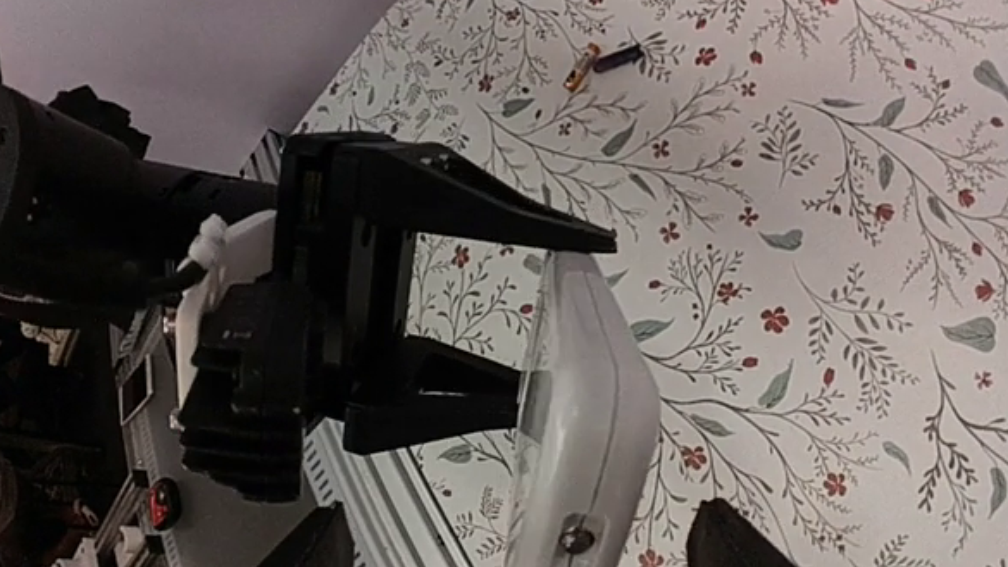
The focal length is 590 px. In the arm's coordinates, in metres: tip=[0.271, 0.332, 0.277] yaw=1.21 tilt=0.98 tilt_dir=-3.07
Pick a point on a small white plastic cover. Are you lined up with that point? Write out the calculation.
Small white plastic cover: pixel (590, 404)
Where the gripper would land if lowered vertically: (517, 537)
Gap right in the image ≈ 0.021 m
Gap up in the image ≈ 0.021 m
Image right, in the arm's axes = (cos(yaw), sin(yaw)) = (cos(1.21), sin(1.21)) = (0.353, 0.936)
Image up, in the arm's axes = (-sin(yaw), cos(yaw)) = (-0.936, 0.353)
Move = gap right × image right + gap up × image up = 0.021 × (0.353, 0.936) + 0.021 × (-0.936, 0.353) = (-0.012, 0.027) m
Goal = tip + move = (0.271, 0.332) + (-0.012, 0.027) = (0.259, 0.359) m
Length of the move = √((-0.012)² + 0.027²) = 0.030 m
Lined up (within 0.02 m)? 0.030 ≥ 0.02, so no
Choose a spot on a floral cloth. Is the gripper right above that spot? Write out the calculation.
Floral cloth: pixel (821, 168)
Where the gripper would land if lowered vertically: (517, 537)
Gap right in the image ≈ 0.068 m
Gap up in the image ≈ 0.180 m
Image right, in the arm's axes = (cos(yaw), sin(yaw)) = (cos(1.21), sin(1.21)) = (0.353, 0.936)
Image up, in the arm's axes = (-sin(yaw), cos(yaw)) = (-0.936, 0.353)
Move = gap right × image right + gap up × image up = 0.068 × (0.353, 0.936) + 0.180 × (-0.936, 0.353) = (-0.144, 0.127) m
Goal = tip + move = (0.271, 0.332) + (-0.144, 0.127) = (0.127, 0.459) m
Length of the move = √((-0.144)² + 0.127²) = 0.192 m
Lined up (within 0.02 m)? 0.192 ≥ 0.02, so no
